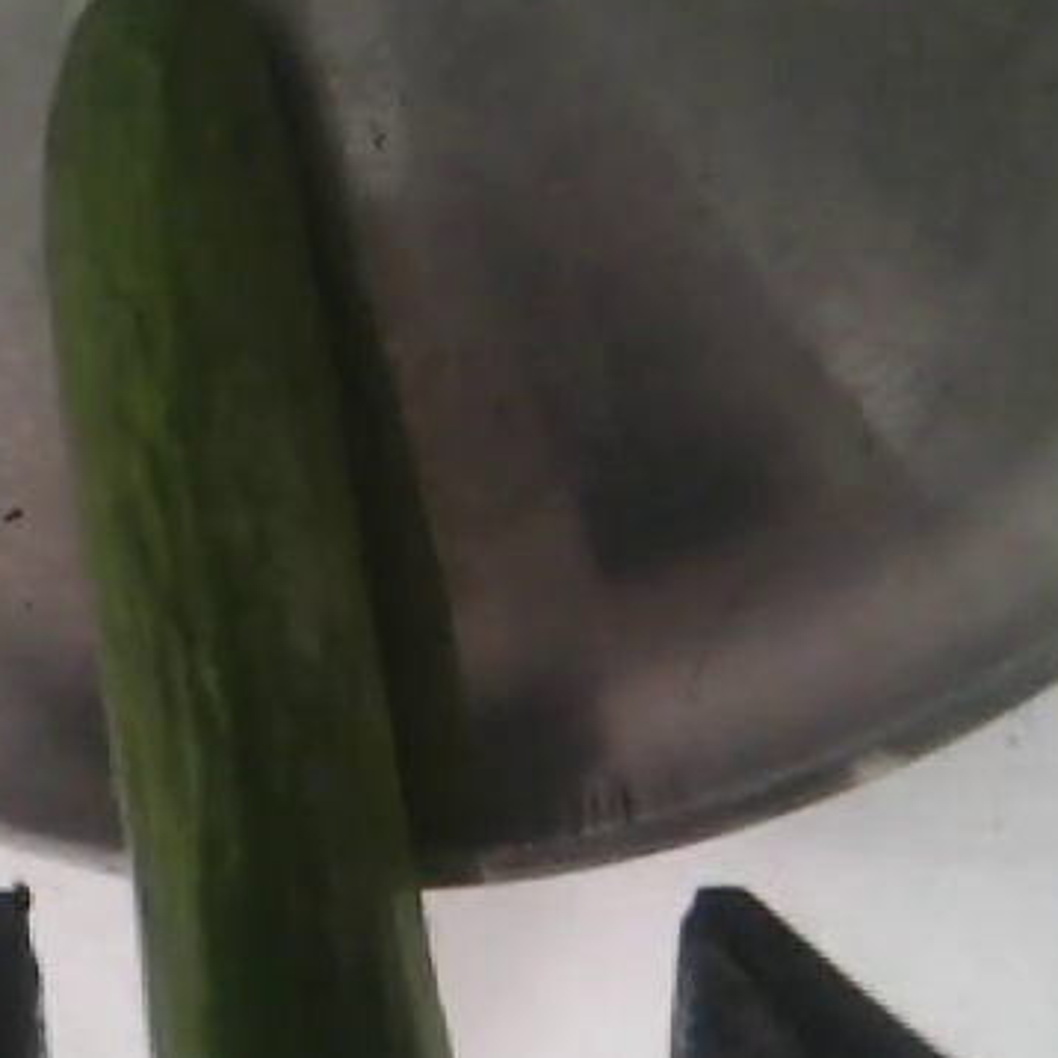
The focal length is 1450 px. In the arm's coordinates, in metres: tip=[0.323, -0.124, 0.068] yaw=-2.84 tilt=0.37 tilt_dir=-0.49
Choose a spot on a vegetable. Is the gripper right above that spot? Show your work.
Vegetable: pixel (258, 707)
Where the gripper would land: (462, 845)
Error right in the image ~ -0.018 m
Error up in the image ~ 0.018 m
Image right, in the arm's axes = (cos(yaw), sin(yaw)) = (cos(-2.84), sin(-2.84)) = (-0.955, -0.297)
Image up, in the arm's axes = (-sin(yaw), cos(yaw)) = (0.297, -0.955)
Move = error right * image right + error up * image up = -0.018 * (-0.955, -0.297) + 0.018 * (0.297, -0.955) = (0.023, -0.012) m
New position = tip + move = (0.323, -0.124) + (0.023, -0.012) = (0.346, -0.136) m
Distance to move = sqrt(0.023**2 + (-0.012)**2) = 0.026 m
Lined up (within 0.02 m)? 0.026 >= 0.02, so no
